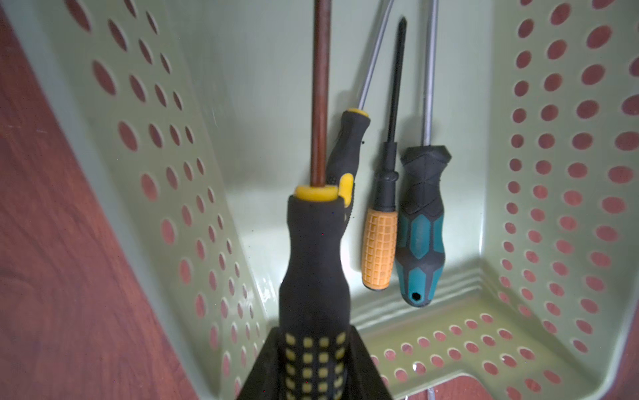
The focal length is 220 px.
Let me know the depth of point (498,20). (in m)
0.143 meters
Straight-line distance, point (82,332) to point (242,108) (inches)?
7.1 inches
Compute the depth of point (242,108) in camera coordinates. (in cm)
13.1 centimeters
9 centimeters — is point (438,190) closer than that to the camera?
no
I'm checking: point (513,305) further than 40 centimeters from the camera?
no
